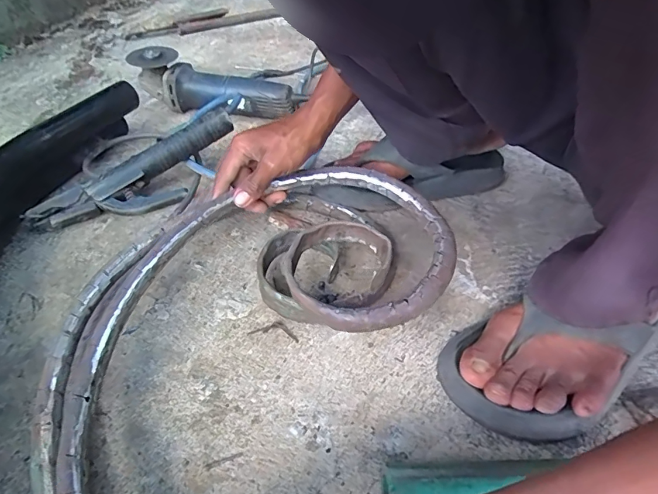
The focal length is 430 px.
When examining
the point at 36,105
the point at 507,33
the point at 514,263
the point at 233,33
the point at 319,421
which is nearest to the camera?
the point at 507,33

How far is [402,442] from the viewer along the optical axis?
0.336 meters

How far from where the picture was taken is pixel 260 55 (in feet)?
3.142

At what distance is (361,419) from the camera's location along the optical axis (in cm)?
34.8

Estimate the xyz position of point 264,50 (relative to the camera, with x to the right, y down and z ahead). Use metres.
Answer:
(-0.153, -0.454, 0.994)

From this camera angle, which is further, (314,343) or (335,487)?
(314,343)

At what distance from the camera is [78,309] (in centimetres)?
37.4

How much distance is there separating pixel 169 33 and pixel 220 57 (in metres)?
0.204

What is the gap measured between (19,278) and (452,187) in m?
0.529

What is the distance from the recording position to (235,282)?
0.453 metres

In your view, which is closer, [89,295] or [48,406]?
[48,406]

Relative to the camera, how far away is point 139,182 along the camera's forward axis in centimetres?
53.5

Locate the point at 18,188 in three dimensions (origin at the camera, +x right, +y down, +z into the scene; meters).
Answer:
(-0.350, -0.066, 0.449)

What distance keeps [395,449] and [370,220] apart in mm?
252

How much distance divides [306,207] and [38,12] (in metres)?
1.069

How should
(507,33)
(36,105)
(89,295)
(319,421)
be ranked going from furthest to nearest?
1. (36,105)
2. (89,295)
3. (319,421)
4. (507,33)

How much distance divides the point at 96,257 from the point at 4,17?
3.063 feet

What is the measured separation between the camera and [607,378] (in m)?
0.342

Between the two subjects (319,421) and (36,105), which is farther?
(36,105)

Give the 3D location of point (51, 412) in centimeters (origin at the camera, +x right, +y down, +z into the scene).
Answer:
(-21.3, 12.7, 30.1)

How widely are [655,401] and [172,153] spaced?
1.813 ft

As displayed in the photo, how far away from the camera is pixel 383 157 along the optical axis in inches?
21.09

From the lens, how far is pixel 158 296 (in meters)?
0.434
